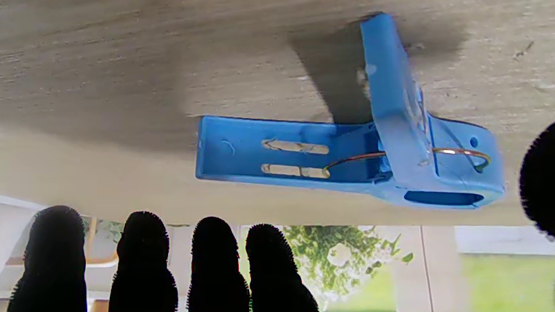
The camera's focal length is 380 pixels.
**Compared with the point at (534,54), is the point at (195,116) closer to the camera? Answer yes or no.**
No.

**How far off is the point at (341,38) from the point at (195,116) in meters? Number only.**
0.080

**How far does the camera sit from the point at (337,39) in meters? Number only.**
0.108

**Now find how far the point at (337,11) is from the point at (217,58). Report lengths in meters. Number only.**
0.041

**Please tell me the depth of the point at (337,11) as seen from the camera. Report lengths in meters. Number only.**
0.096

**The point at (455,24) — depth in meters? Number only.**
0.103

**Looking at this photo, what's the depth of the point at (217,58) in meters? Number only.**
0.117

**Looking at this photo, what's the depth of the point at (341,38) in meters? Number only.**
0.108

